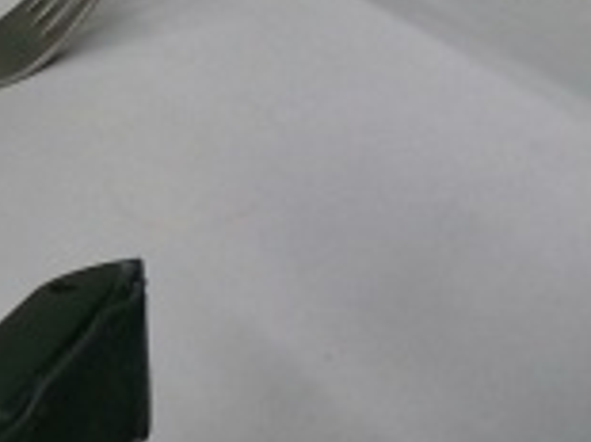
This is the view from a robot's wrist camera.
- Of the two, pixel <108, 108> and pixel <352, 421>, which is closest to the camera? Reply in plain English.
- Depth-wise, of pixel <108, 108> and pixel <352, 421>, the nearer is pixel <352, 421>.
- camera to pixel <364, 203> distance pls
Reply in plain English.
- The range from the camera to pixel <364, 203> is 165 mm.
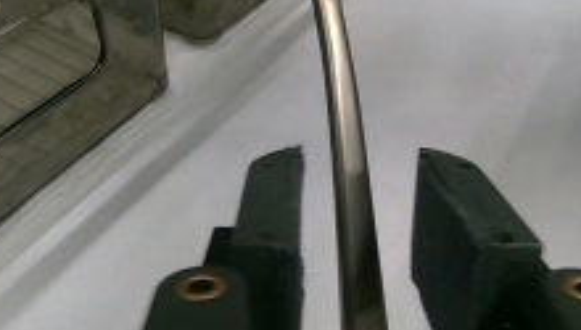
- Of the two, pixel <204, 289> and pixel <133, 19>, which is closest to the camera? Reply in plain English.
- Depth-wise, of pixel <204, 289> and pixel <133, 19>, the nearer is pixel <204, 289>.
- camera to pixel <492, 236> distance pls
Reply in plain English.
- The range from the camera to pixel <492, 236> is 75 mm.
